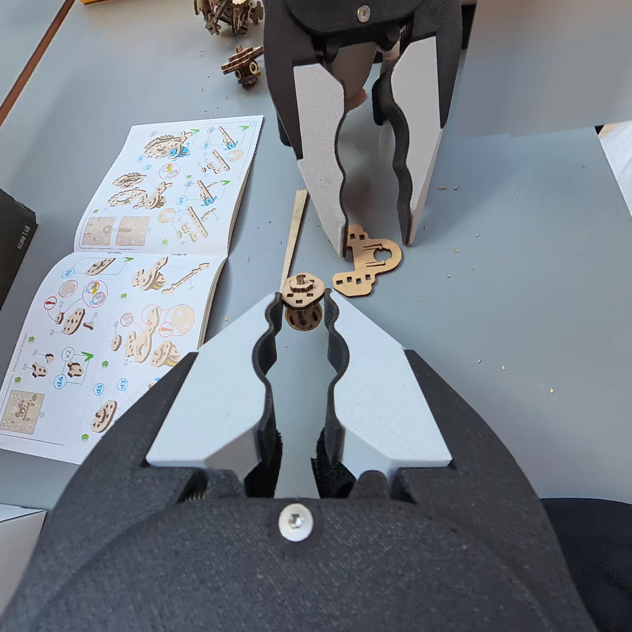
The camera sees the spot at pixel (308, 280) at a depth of 15.4 centimetres.
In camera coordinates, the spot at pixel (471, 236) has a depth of 20.0 centimetres.
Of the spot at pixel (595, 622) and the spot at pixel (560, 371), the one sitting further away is the spot at pixel (560, 371).
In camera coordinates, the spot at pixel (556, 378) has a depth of 16.2 centimetres.
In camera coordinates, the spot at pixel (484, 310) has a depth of 18.0 centimetres.
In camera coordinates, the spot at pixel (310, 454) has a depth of 16.2 centimetres.
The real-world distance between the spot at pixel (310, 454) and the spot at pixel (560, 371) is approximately 14.4 centimetres.
